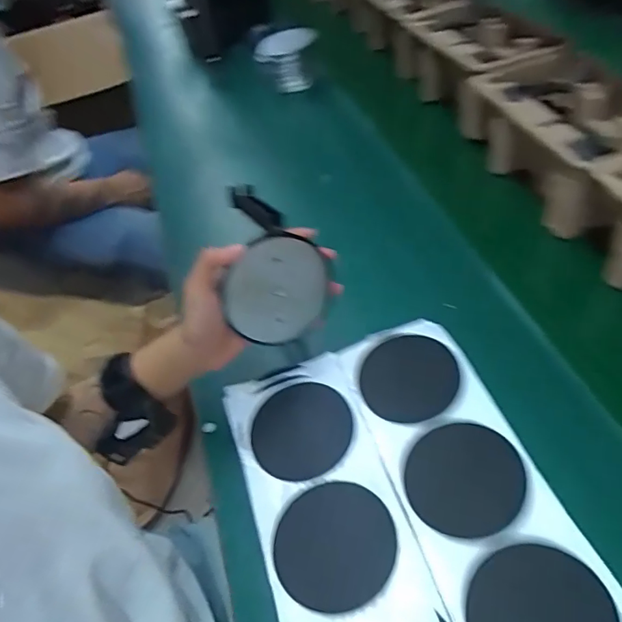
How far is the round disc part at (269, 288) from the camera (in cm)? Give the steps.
Endpoints: (282, 231), (281, 345)
True span ≈ 9.8 cm
Span in pixels = sqrt((282 - 281)^2 + (345 - 231)^2) = 114 px
Focal length ≈ 500 px
Depth = focal length * true span / span in pixels = 500 * 9.8 / 114 = 43.0 cm
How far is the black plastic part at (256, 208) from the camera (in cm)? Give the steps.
Endpoints: (232, 186), (280, 230)
True span ≈ 5.9 cm
Span in pixels = sqrt((280 - 232)^2 + (230 - 186)^2) = 65 px
Depth = focal length * true span / span in pixels = 500 * 5.9 / 65 = 45.4 cm
